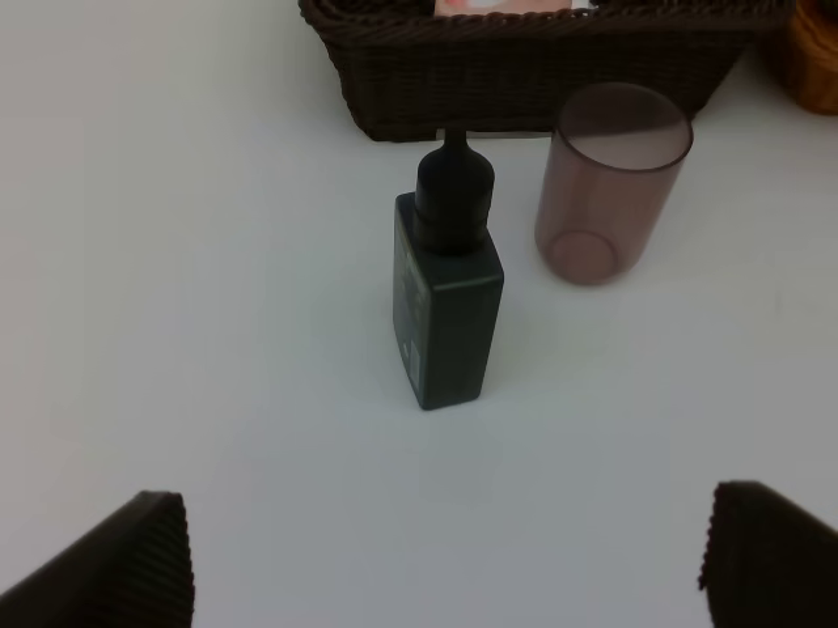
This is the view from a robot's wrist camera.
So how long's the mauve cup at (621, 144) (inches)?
4.4 inches
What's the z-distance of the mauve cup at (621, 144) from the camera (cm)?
41.4 centimetres
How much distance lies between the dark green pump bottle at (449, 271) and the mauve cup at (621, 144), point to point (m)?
0.138 metres
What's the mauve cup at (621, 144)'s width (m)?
0.065 metres
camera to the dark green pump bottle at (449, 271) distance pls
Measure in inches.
13.3 inches
